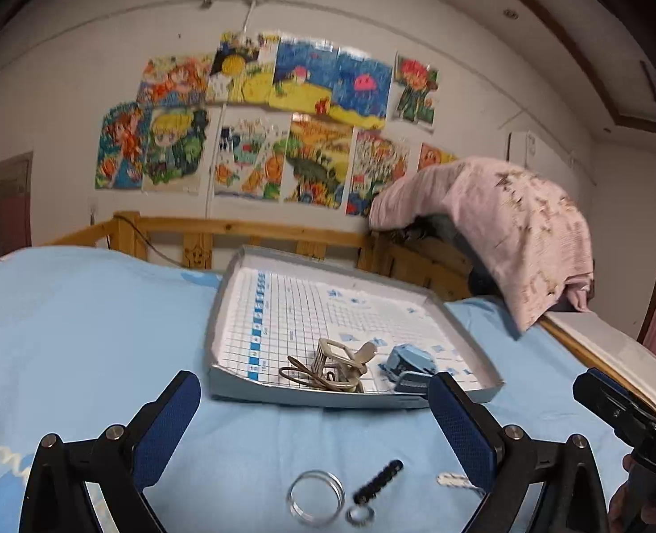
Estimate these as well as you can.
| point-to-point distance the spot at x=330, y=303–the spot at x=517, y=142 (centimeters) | 157.5 |
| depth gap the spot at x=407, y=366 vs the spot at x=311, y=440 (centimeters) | 6.6 |
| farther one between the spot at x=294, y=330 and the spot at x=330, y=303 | spot at x=330, y=303 |
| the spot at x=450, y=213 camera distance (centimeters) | 61.7 |
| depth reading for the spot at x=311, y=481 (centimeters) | 16.3 |
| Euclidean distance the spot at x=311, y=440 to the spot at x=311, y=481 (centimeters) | 3.9 |
